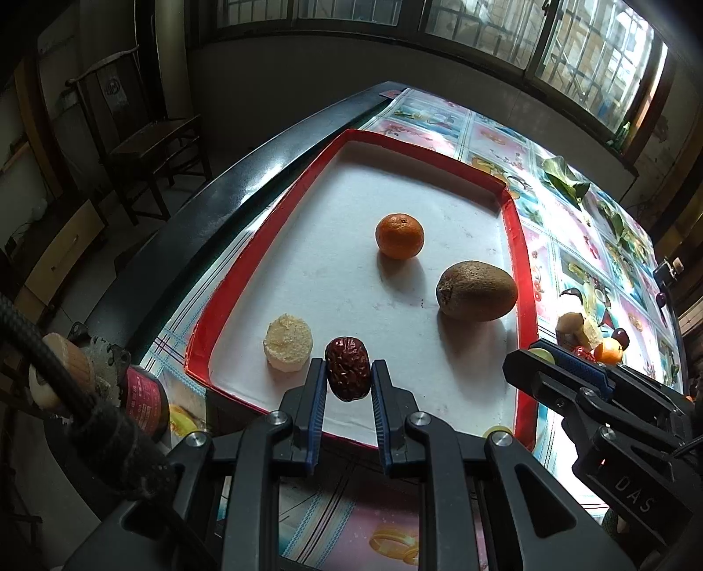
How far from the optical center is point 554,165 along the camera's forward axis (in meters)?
0.384

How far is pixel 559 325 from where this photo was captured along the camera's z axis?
0.187 m

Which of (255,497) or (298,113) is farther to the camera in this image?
(298,113)

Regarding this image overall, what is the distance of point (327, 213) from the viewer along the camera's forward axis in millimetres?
224

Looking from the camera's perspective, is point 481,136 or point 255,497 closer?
point 255,497

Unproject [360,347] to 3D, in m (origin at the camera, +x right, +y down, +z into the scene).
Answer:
(0.005, 0.022, 0.118)

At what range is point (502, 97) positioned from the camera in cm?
82.8

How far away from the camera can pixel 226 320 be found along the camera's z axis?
154 mm

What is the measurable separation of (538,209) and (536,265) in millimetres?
126

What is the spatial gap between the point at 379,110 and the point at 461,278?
39.3cm

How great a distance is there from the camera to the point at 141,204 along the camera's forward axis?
115.1cm

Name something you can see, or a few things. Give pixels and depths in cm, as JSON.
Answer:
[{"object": "chair", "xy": [145, 145], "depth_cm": 76.9}, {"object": "tangerine", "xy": [399, 235], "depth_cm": 18.2}, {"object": "kiwi", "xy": [477, 290], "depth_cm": 15.0}, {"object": "red date", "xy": [347, 368], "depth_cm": 11.2}, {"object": "red-rimmed white tray", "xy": [523, 246], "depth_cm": 20.1}]

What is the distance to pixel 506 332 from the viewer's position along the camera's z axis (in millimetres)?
183

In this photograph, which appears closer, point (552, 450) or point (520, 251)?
point (552, 450)

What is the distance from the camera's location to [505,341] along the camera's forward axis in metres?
0.179

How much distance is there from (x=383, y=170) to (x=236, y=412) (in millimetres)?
263

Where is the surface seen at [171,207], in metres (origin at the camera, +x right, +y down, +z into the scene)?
(-0.974, -0.491, 1.197)

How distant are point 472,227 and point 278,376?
0.218 metres
